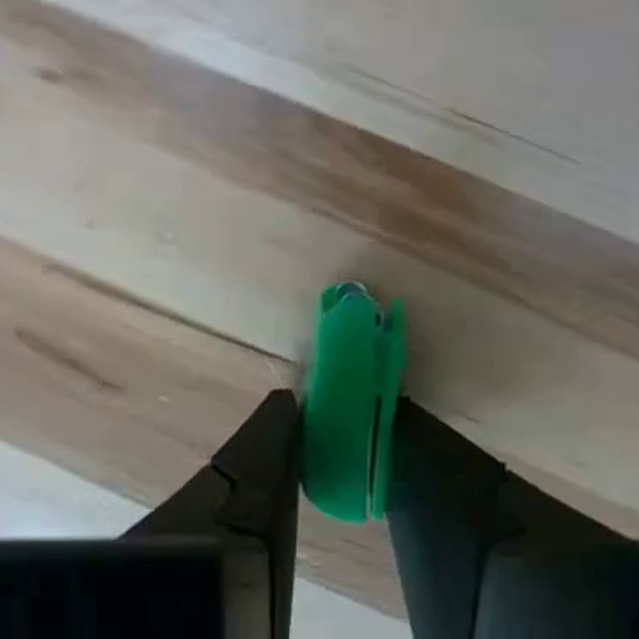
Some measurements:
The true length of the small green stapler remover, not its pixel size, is 3.7 cm.
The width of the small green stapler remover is 1.4 cm.
